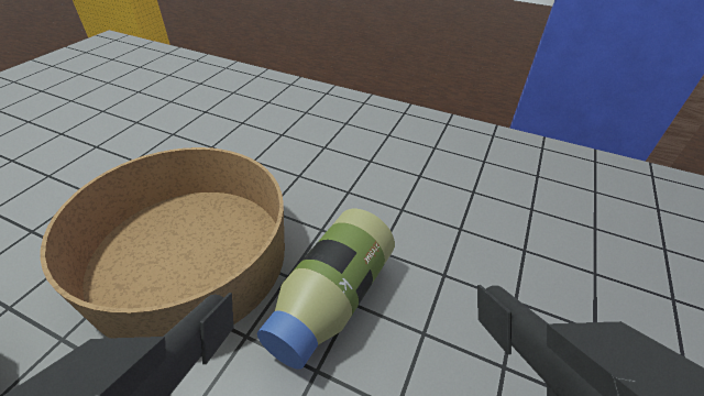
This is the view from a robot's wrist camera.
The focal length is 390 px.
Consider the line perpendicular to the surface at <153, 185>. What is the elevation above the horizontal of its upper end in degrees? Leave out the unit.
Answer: 4
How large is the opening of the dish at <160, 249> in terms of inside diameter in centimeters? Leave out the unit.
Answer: 13.4
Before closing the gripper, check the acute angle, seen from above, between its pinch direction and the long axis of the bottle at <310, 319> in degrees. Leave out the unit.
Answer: 59
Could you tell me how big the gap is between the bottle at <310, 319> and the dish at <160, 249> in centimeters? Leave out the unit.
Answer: 1.5
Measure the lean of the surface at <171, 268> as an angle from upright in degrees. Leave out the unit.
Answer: 90
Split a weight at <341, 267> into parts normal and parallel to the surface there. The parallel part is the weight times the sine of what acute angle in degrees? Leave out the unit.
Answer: 22
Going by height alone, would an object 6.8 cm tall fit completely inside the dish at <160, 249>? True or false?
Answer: False
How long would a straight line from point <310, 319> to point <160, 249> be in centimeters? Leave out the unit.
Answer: 13.7
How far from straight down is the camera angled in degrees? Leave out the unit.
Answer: 47
